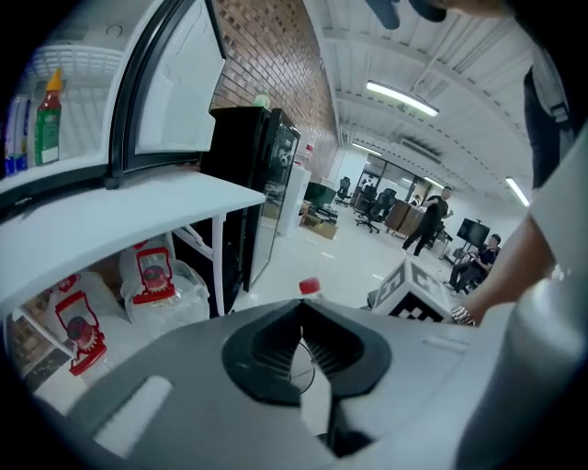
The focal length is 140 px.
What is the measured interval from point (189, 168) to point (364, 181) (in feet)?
15.92

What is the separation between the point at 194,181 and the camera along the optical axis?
28.4 cm

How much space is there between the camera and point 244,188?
34.0cm

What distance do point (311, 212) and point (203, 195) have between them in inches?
73.99

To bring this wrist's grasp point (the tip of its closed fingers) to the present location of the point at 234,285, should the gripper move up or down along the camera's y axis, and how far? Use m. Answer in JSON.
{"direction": "down", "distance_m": 0.251}

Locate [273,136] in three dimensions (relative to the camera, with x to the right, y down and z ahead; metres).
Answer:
(-0.096, -0.388, 0.487)

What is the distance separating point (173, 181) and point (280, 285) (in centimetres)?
96.2

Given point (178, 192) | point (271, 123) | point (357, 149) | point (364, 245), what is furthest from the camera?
point (357, 149)

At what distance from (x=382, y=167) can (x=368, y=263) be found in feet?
12.93

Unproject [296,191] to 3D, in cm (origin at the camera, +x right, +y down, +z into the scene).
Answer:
(-1.0, -44.2, 145.0)

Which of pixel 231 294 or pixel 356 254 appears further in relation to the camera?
pixel 356 254

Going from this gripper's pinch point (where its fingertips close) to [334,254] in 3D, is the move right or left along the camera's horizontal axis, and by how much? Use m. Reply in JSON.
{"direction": "right", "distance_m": 0.470}

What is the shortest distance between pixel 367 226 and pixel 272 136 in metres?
3.57

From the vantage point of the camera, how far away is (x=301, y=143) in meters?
1.33

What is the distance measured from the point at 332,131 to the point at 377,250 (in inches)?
123.67

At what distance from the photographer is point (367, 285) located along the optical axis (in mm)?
1345

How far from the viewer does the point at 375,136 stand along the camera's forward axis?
129.01 inches

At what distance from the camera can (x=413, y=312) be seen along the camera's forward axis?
0.309ft

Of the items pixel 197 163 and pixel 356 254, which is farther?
pixel 356 254

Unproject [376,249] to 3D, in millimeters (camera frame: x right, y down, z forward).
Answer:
(1436, 307, 2311)

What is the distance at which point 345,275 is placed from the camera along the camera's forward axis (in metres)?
1.39

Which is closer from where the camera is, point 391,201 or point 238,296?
point 238,296

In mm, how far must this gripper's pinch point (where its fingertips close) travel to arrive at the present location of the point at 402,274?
106

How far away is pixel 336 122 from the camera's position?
3.09 m

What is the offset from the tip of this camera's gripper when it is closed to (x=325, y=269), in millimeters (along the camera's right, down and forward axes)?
(288, 333, 1287)

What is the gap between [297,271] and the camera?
4.078 feet

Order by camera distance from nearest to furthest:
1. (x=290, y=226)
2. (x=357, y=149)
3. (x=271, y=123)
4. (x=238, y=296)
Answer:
(x=271, y=123), (x=238, y=296), (x=290, y=226), (x=357, y=149)
